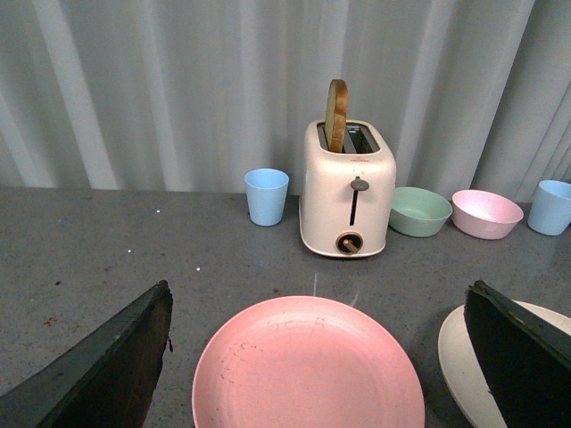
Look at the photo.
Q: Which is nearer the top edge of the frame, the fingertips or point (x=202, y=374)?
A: The fingertips.
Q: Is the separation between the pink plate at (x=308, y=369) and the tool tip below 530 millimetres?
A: Yes.
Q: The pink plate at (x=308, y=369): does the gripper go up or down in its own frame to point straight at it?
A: Down.
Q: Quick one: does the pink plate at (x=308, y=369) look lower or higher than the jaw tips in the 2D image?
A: Lower.
